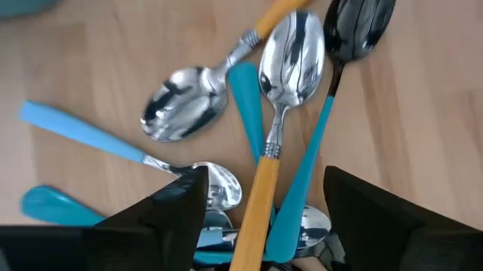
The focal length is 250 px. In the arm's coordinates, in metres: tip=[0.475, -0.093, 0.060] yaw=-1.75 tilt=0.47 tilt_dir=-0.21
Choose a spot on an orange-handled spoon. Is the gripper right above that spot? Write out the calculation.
Orange-handled spoon: at (273, 143)
Going straight down, the gripper lands at: (259, 176)
Gap right in the image ≈ 0.009 m
Gap up in the image ≈ 0.021 m
Image right, in the arm's axes = (cos(yaw), sin(yaw)) = (cos(-1.75), sin(-1.75)) = (-0.178, -0.984)
Image up, in the arm's axes = (-sin(yaw), cos(yaw)) = (0.984, -0.178)
Move = gap right × image right + gap up × image up = 0.009 × (-0.178, -0.984) + 0.021 × (0.984, -0.178) = (0.019, -0.013) m
New position = tip + move = (0.475, -0.093) + (0.019, -0.013) = (0.494, -0.106) m
Length of the move = √(0.019² + (-0.013)²) = 0.023 m
Lined up (within 0.02 m)? 0.023 ≥ 0.02, so no
